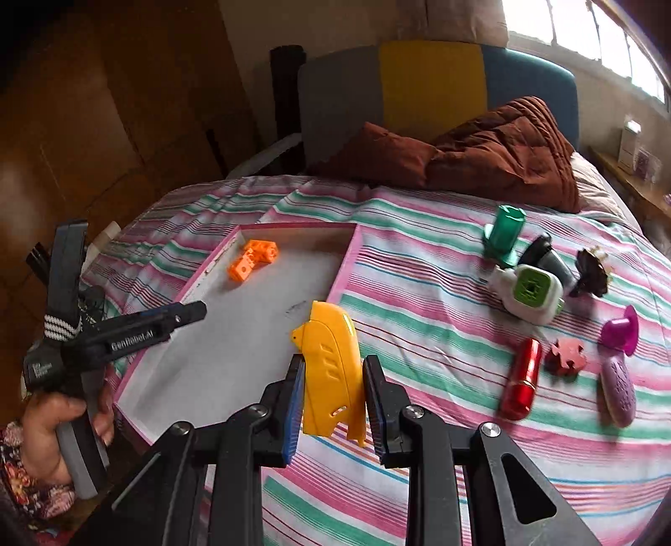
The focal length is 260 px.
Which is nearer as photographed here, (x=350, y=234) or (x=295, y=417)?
(x=295, y=417)

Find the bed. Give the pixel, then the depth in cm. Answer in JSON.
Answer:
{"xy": [418, 252], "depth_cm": 28.7}

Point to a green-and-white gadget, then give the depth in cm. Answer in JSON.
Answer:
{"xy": [529, 295], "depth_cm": 18.5}

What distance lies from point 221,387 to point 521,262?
13.08 inches

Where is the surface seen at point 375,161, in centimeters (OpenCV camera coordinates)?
(7.0, -22.1, 38.8)

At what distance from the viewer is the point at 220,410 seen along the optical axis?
0.644ft

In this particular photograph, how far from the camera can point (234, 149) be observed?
3.974ft

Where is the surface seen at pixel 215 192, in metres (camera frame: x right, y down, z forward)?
(-0.303, -0.262, 0.576)

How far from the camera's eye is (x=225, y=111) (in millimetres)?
1063

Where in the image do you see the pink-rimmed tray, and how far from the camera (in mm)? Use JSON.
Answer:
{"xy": [344, 269], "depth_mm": 255}

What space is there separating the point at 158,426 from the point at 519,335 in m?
0.365

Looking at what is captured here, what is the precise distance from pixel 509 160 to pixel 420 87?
1.910 feet

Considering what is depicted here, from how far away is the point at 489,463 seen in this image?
1.92 inches

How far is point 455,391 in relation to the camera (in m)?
0.179

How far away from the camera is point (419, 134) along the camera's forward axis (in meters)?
0.760

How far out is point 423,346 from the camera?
21.2 centimetres

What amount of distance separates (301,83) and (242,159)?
2.004 ft

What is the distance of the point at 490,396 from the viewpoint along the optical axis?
169 millimetres

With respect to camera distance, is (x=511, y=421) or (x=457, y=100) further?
(x=457, y=100)

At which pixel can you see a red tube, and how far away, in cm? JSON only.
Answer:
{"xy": [521, 380], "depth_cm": 15.2}

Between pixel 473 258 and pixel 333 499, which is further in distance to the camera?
pixel 473 258
